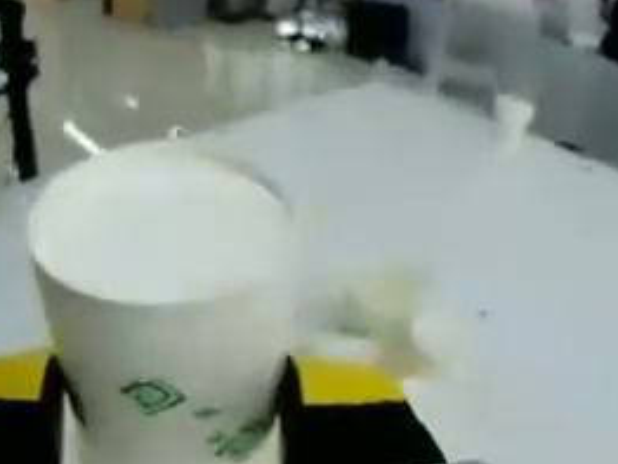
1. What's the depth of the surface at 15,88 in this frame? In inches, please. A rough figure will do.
24 inches
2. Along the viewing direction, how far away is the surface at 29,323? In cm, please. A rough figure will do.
38 centimeters
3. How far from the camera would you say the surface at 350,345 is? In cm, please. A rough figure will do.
35 centimeters
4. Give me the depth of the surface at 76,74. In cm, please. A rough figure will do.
347 centimeters
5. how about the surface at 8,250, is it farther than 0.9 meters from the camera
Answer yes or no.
no
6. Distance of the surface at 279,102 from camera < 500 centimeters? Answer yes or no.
yes
